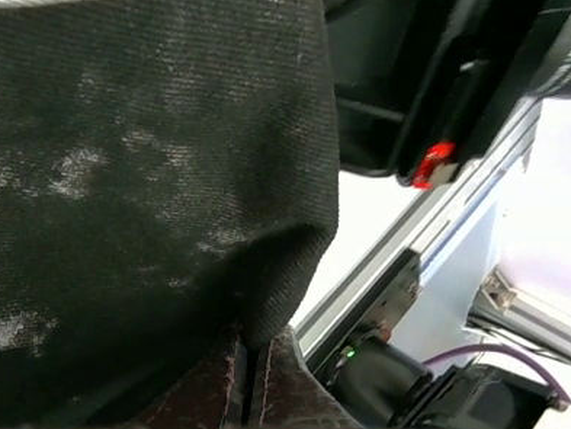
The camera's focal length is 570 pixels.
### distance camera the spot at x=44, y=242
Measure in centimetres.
The depth is 11.8 centimetres.

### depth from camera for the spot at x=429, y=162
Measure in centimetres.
18.4 centimetres.

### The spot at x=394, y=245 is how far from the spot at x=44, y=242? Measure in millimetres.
roughly 332 millimetres

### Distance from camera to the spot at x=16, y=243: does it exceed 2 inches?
yes

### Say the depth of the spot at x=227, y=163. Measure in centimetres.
Roughly 12.9 centimetres.

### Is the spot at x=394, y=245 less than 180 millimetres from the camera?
no

